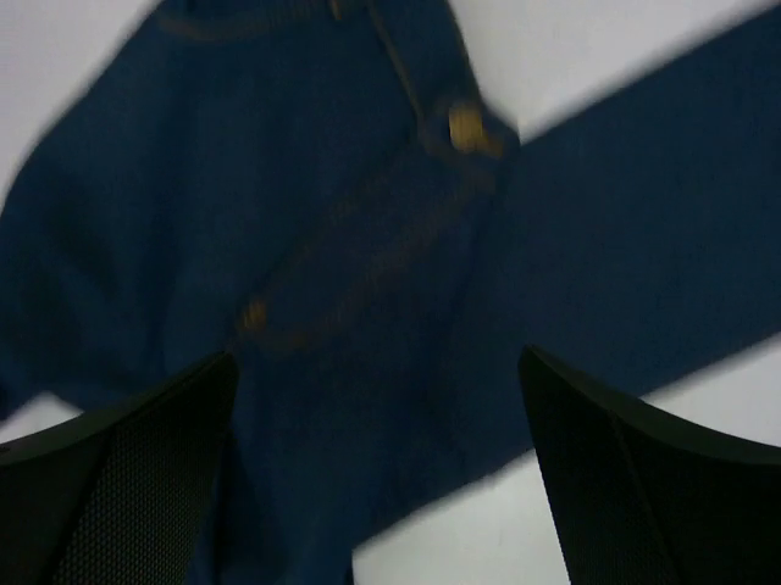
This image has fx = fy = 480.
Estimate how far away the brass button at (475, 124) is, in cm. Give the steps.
Physical size ~ 2.5 cm
Edges: (475, 107), (475, 151)
Apparent size = 151 - 107 = 44 px
Distance from the camera = focal length * physical size / apparent size = 480 * 2.5 / 44 = 27.3 cm
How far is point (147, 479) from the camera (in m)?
0.094
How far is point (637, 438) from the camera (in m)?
0.078
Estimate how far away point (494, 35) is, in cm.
27.5
